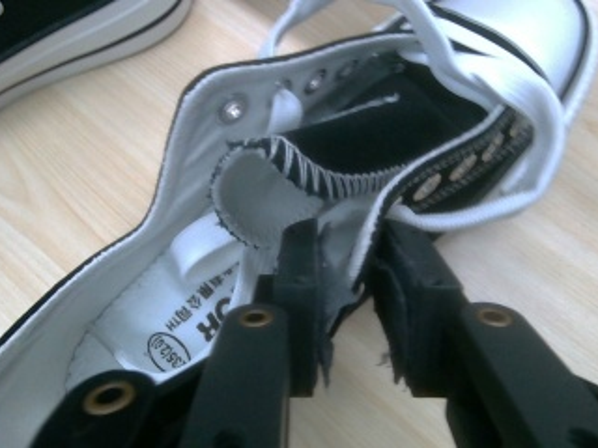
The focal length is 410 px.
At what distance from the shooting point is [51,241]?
0.175 m

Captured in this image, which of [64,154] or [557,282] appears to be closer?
[557,282]

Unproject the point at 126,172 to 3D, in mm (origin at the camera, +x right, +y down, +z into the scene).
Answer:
(-77, -23, 185)

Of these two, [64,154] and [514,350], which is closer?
[514,350]

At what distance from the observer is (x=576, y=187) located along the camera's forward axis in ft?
0.544

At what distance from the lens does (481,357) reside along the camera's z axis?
2.36 inches

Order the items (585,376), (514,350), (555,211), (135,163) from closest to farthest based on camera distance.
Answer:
1. (514,350)
2. (585,376)
3. (555,211)
4. (135,163)

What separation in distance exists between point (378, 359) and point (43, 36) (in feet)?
0.638

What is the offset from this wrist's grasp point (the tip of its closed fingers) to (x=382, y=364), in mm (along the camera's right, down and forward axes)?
(19, 46, 38)

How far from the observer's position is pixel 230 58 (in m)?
0.202

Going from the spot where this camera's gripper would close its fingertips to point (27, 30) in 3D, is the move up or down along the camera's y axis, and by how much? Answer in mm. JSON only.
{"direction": "up", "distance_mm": 88}

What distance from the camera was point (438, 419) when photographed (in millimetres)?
142

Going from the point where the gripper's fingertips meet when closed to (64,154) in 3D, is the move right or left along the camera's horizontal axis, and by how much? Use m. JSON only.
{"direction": "left", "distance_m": 0.121}

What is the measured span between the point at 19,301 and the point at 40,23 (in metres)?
0.117

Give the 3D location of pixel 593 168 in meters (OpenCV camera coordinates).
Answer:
(0.125, -0.024, 0.168)

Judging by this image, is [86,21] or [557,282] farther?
[86,21]

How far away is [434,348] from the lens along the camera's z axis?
0.245ft

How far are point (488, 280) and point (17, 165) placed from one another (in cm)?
21.2

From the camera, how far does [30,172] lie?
188 millimetres

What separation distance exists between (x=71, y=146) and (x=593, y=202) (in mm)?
231

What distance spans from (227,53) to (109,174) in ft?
0.269

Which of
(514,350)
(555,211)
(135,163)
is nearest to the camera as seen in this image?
(514,350)

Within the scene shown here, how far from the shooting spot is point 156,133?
0.190 meters

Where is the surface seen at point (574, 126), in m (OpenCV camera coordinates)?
(0.122, -0.044, 0.175)

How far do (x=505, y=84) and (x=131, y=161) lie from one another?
15.5cm

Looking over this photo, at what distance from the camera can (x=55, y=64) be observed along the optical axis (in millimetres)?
193

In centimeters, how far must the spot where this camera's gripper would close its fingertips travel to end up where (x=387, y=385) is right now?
6.7
